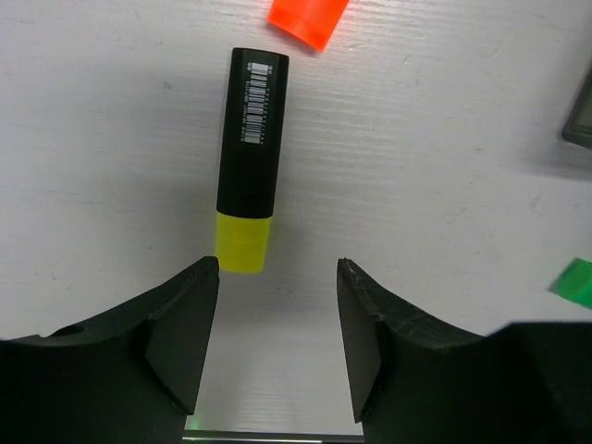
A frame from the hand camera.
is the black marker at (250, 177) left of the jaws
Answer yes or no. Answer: yes
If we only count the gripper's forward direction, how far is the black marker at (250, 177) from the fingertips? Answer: roughly 40 millimetres
